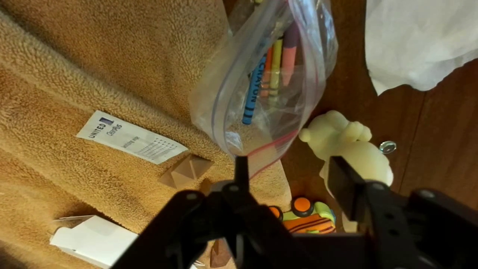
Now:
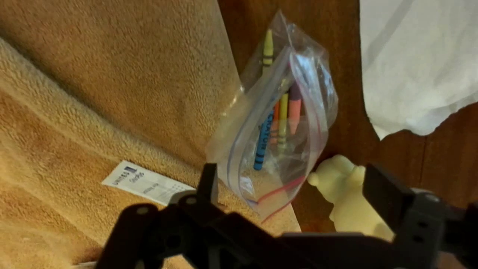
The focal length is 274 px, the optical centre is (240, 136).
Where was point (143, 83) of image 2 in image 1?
[115, 20]
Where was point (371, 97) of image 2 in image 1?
[372, 47]
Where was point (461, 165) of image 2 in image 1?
[455, 124]
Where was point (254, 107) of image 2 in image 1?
[244, 50]
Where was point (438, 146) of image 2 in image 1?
[436, 104]
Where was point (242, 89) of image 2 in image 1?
[230, 32]
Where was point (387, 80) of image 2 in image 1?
[392, 28]
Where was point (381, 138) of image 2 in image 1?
[378, 93]
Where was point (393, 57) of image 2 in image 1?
[402, 0]
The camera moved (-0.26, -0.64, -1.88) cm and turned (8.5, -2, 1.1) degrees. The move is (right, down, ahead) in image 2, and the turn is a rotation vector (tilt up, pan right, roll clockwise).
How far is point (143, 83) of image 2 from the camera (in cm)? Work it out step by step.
Same point in image 1: (115, 20)
Lens distortion: small
Corrected for the turn = (115, 20) rotated by (-8.5, 2, -1.1) degrees = (130, 69)
Disparity in y = 69 − 83 = -14 px
Pixels from centre = 69 − 136 = -67 px
Depth = (focal length × move down − pixels from centre × move ahead) ÷ disparity = (274 × (-0.64) − (-67) × (-1.88)) ÷ (-14) = (-175.36 − 125.96) ÷ (-14) = -301.32 ÷ (-14) = 21.5 cm
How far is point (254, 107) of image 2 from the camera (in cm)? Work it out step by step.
Same point in image 1: (244, 50)
Lens distortion: small
Corrected for the turn = (244, 50) rotated by (-8.5, 2, -1.1) degrees = (252, 93)
Disparity in y = 93 − 107 = -14 px
Pixels from centre = 93 − 136 = -43 px
Depth = (focal length × move down − pixels from centre × move ahead) ÷ disparity = (274 × (-0.64) − (-43) × (-1.88)) ÷ (-14) = (-175.36 − 80.84) ÷ (-14) = -256.2 ÷ (-14) = 18.3 cm
